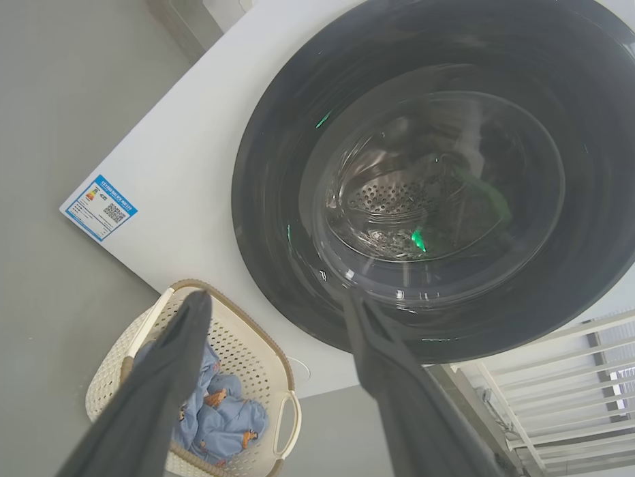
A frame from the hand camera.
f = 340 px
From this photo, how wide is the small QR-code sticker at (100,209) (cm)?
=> 6.7 cm
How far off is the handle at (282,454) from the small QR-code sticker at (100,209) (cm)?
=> 43.7 cm
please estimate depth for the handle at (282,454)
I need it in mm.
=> 486 mm
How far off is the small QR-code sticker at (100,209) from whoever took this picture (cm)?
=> 47.5 cm
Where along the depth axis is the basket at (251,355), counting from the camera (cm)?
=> 59.4 cm
